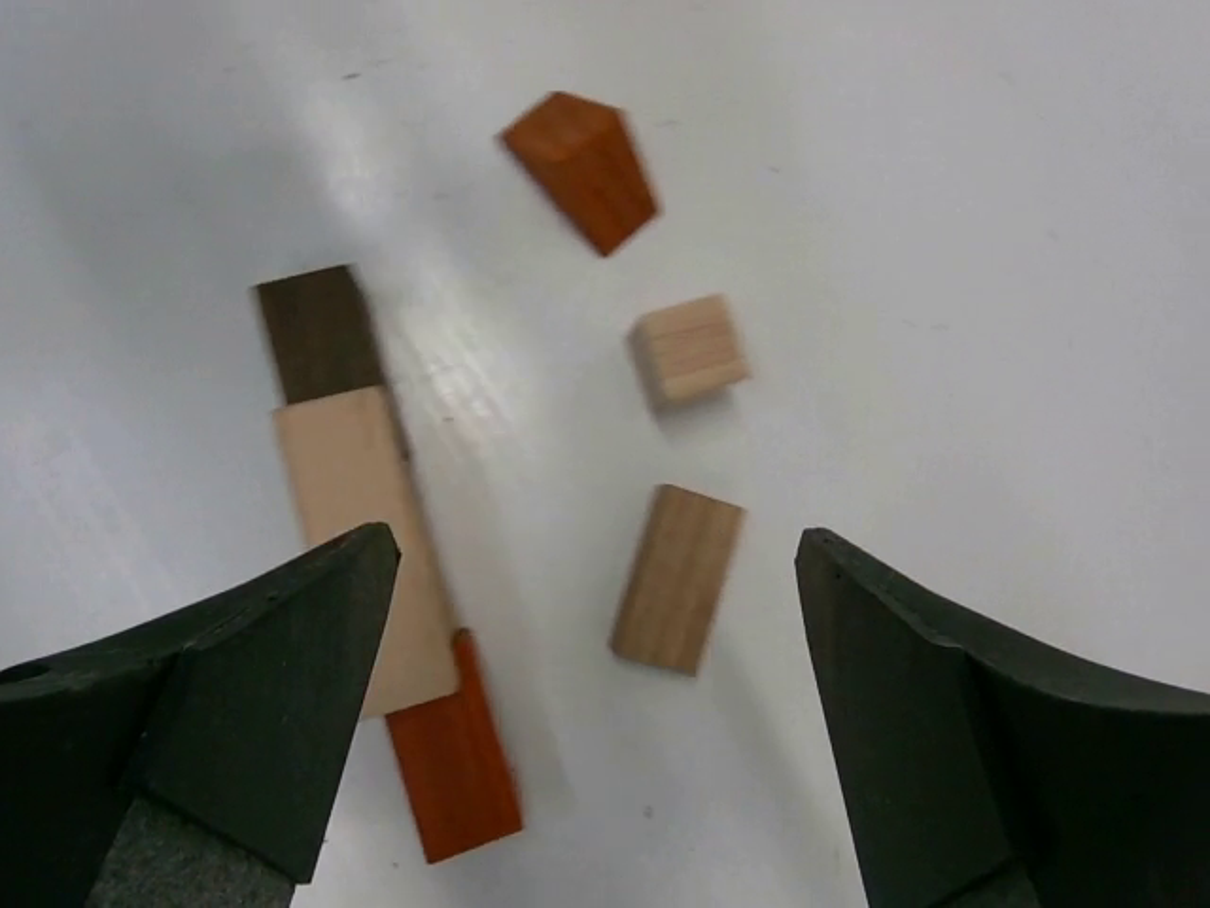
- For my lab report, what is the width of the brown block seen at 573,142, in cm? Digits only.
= 3.4
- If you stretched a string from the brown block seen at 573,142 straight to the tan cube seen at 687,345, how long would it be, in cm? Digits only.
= 7.5
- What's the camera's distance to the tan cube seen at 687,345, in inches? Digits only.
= 9.5
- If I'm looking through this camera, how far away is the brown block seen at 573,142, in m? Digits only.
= 0.240
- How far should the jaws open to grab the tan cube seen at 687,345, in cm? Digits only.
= 3.4
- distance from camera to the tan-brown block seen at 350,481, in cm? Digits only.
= 20.4
